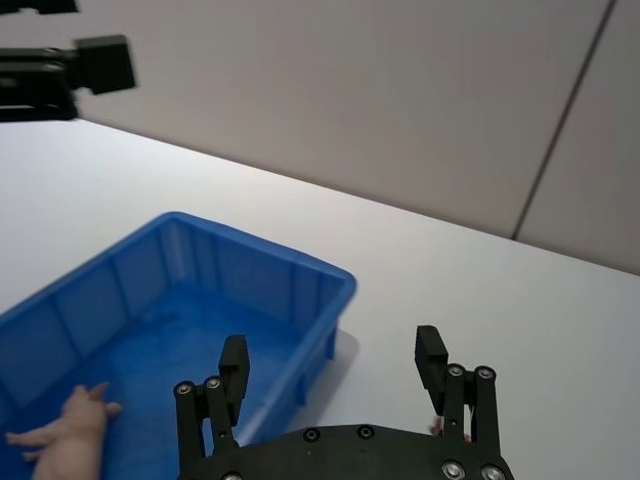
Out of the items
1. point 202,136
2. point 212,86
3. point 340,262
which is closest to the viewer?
point 340,262

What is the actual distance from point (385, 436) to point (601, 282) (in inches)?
16.04

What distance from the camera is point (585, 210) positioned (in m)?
0.425

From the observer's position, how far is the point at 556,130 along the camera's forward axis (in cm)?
40.1

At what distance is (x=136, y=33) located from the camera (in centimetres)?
54.9

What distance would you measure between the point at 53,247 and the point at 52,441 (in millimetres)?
245

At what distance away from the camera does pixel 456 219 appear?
49.6 centimetres

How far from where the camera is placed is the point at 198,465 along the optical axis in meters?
0.105

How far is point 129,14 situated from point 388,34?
360 millimetres

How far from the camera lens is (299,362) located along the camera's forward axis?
230 mm

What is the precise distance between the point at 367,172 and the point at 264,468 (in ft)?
1.458

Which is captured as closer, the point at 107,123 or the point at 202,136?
the point at 202,136

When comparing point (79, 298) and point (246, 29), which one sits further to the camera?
point (246, 29)

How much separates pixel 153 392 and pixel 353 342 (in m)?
0.157

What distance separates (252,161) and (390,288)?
0.980 ft

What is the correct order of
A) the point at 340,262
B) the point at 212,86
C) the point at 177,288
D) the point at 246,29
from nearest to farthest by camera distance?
the point at 177,288 → the point at 340,262 → the point at 246,29 → the point at 212,86

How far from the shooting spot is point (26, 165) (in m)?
0.528

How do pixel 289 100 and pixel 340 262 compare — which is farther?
pixel 289 100

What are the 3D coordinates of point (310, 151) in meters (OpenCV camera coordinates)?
(-0.012, -0.117, 0.536)

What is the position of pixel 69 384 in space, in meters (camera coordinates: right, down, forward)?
(-0.178, 0.103, 0.283)

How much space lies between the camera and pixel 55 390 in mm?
279

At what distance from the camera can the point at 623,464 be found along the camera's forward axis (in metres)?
0.265

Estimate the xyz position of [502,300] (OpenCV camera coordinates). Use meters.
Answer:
(0.175, 0.058, 0.385)
